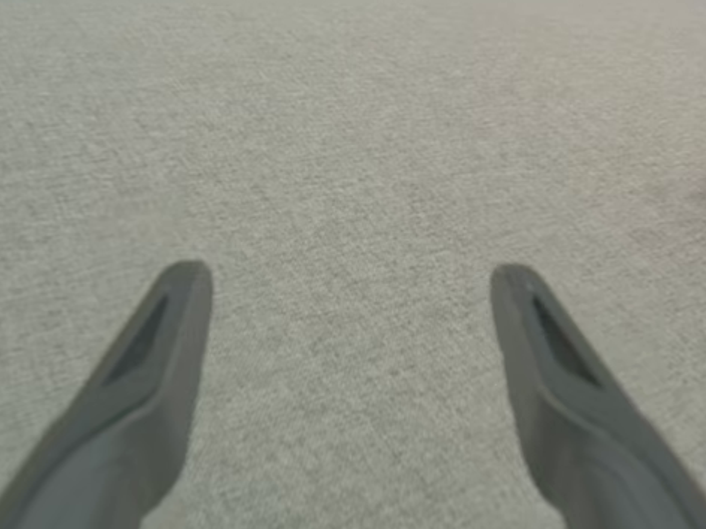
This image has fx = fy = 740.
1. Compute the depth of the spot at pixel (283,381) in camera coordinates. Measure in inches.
6.7in or so.
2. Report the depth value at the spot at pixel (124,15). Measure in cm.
Close to 29.5cm.
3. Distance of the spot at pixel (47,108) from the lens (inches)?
9.1in.
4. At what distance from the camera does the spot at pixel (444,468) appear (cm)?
That's 16.2cm.
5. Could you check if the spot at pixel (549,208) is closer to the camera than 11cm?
nope
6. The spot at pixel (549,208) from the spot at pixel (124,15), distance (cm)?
About 18.7cm, straight-line.
